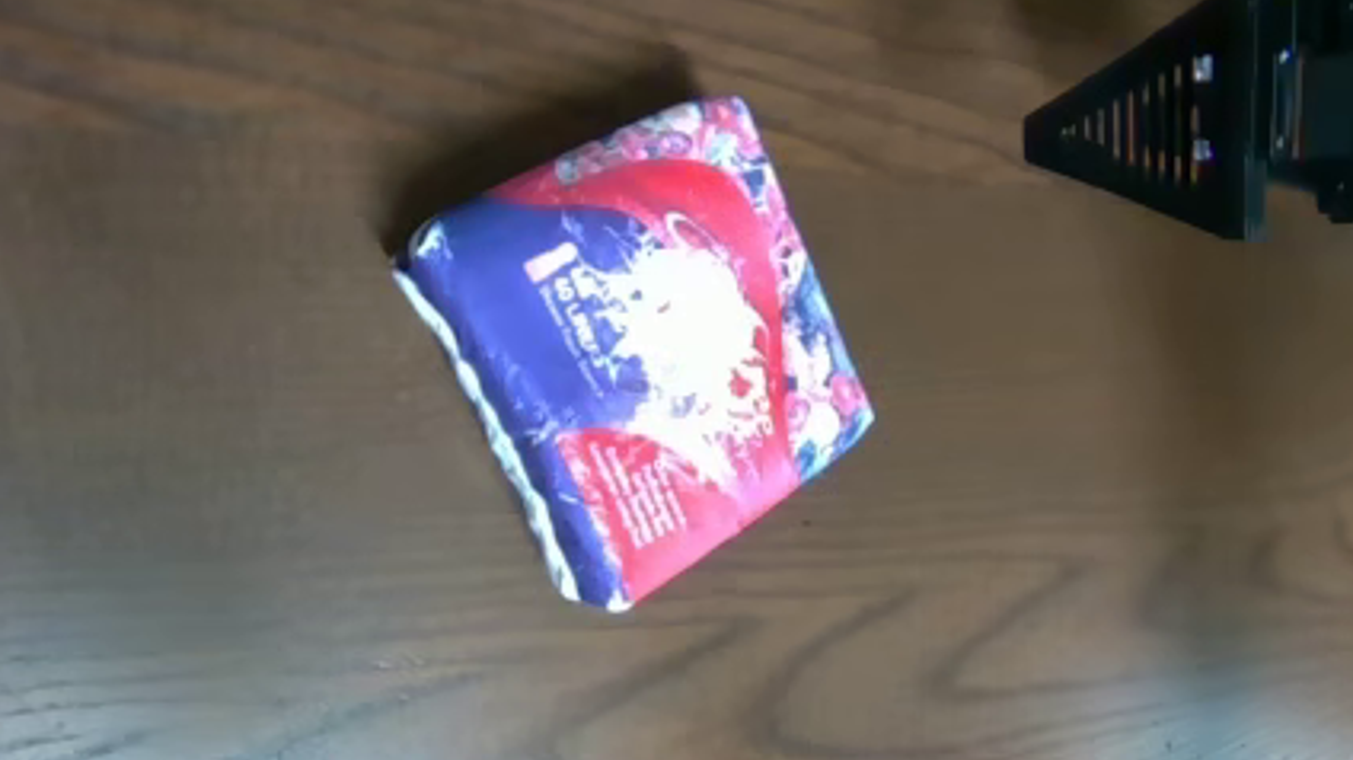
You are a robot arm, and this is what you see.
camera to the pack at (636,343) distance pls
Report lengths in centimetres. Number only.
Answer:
32.5
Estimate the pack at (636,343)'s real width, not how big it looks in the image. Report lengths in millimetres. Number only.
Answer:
122
